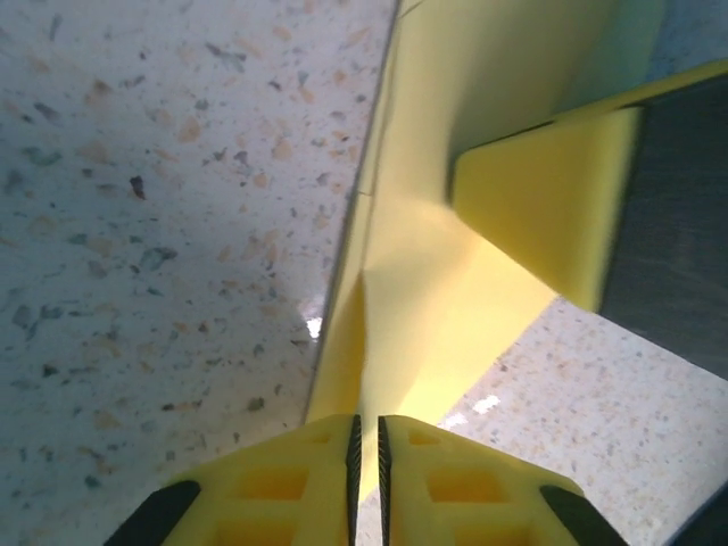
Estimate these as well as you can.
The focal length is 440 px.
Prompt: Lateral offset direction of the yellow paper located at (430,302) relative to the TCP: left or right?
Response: Right

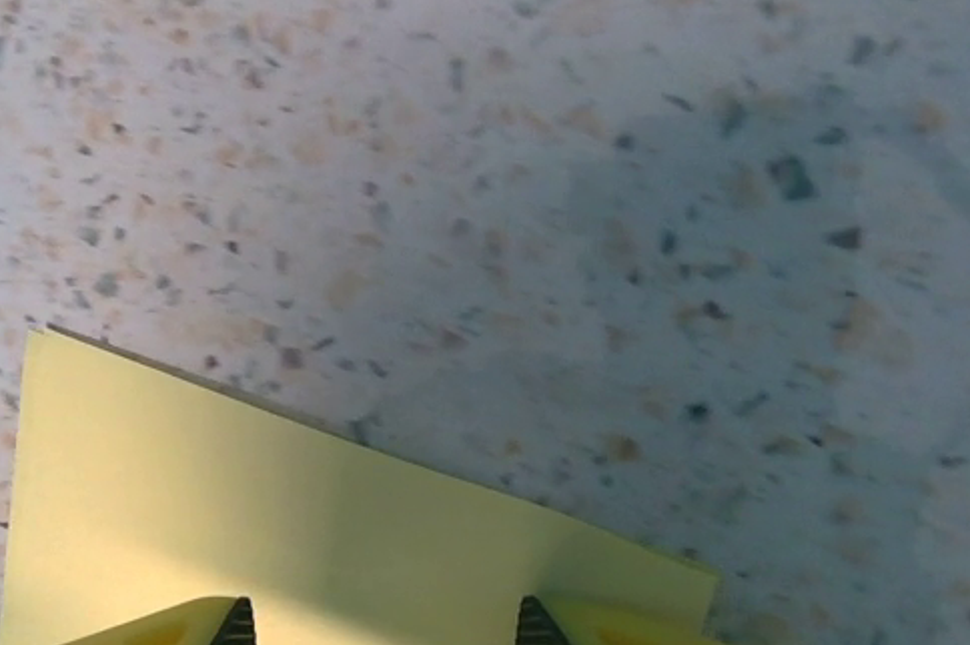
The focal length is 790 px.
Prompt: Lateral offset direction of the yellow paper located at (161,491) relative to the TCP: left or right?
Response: Left

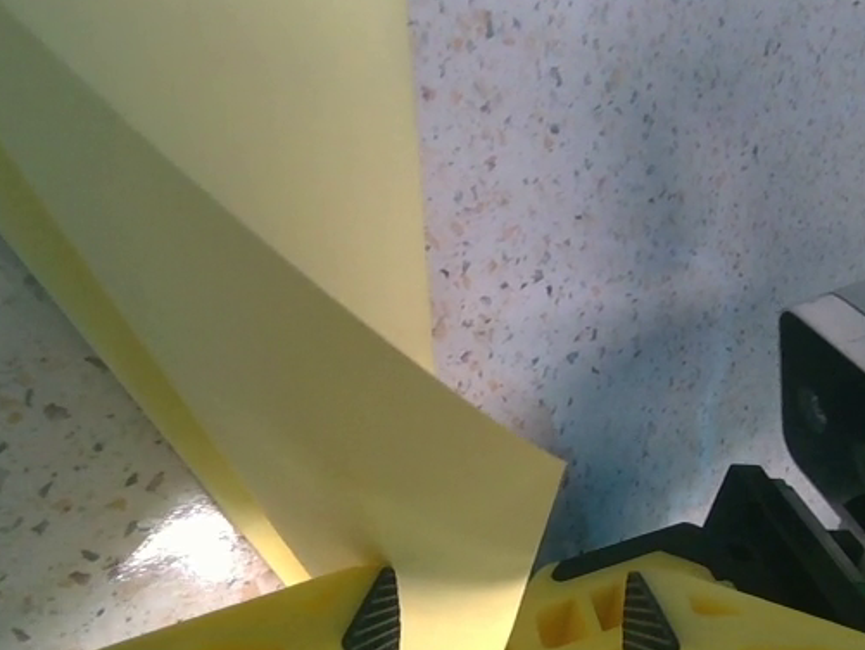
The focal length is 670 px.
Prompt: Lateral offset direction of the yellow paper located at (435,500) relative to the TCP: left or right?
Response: Left

